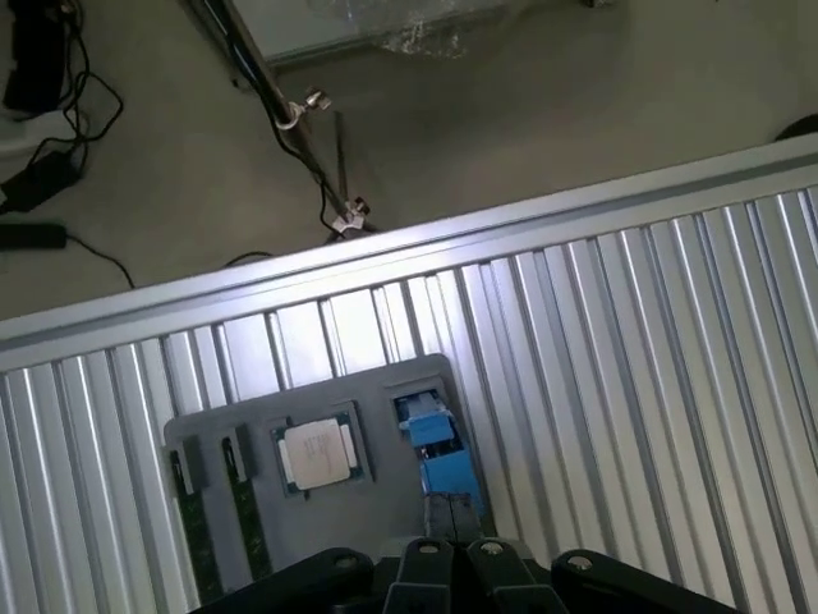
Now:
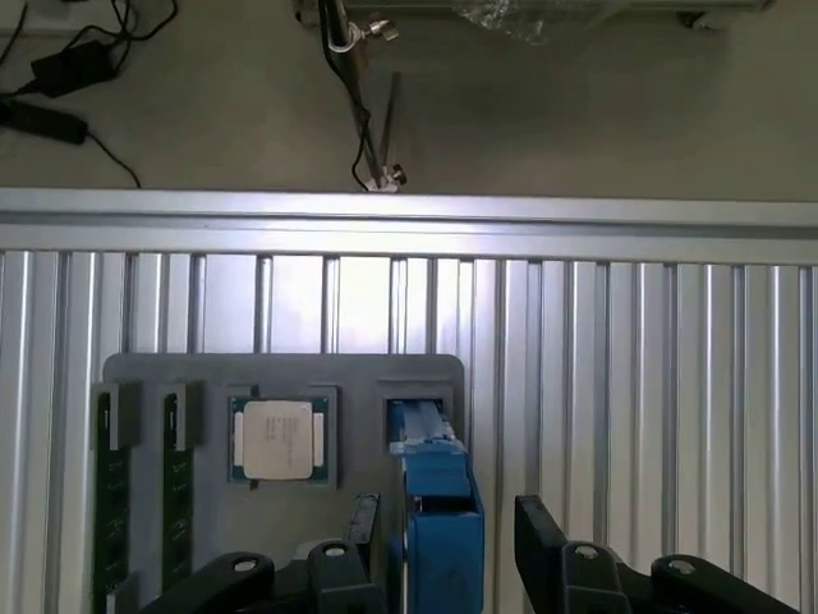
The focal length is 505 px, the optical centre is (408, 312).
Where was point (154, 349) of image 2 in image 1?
[200, 408]
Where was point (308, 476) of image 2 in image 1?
[348, 476]
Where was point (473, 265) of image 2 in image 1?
[436, 278]
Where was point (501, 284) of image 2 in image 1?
[462, 287]
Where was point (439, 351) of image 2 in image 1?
[426, 352]
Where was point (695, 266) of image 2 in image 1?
[612, 235]
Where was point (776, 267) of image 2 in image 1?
[675, 221]
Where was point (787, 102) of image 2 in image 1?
[696, 52]
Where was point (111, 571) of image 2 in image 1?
[211, 589]
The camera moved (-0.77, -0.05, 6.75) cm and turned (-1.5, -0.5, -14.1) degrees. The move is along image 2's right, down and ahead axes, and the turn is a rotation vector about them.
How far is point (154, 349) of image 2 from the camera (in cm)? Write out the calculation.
Same point in image 1: (200, 408)
Lens distortion: small
Corrected for the turn = (200, 408) rotated by (1.5, 0.5, 14.1) degrees = (190, 342)
Parallax in x = 190 − 154 = 36 px
Pixels from centre = 190 − 408 = -218 px
Depth = (focal length × move right − pixels from centre × move ahead) / parallax = (505 × (-0.77) − (-218) × 6.75) / 36 = (-388.85 − (-1471.5)) / 36 = 1082.65 / 36 = 30.1 cm
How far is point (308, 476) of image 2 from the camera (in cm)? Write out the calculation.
Same point in image 1: (348, 476)
Lens distortion: small
Corrected for the turn = (348, 476) rotated by (1.5, 0.5, 14.1) degrees = (317, 443)
Parallax in y = 443 − 476 = -33 px
Pixels from centre = 443 − 312 = 131 px
Depth = (focal length × move down − pixels from centre × move ahead) / parallax = (505 × (-0.05) − 131 × 6.75) / (-33) = (-25.25 − 884.25) / (-33) = -909.5 / (-33) = 27.6 cm
